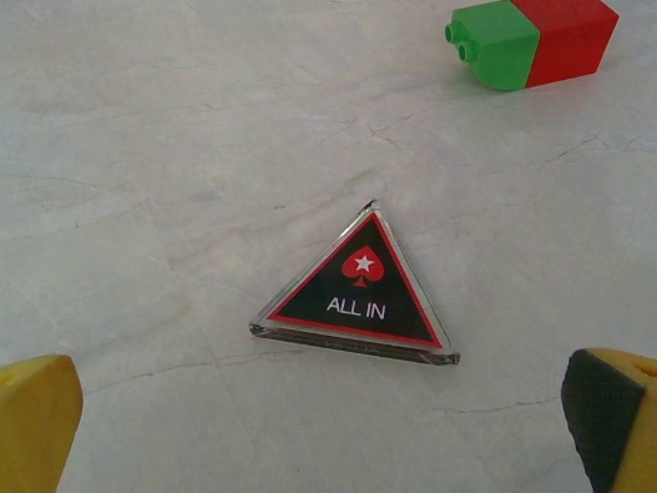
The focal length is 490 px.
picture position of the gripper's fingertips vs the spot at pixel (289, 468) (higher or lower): Higher.
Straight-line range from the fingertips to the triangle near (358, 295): 8 centimetres.
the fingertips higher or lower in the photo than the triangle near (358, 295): Lower.
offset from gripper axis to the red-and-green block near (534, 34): Right 10 centimetres, up 4 centimetres.
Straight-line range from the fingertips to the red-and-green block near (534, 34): 19 centimetres.
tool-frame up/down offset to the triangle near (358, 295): Down 3 centimetres.
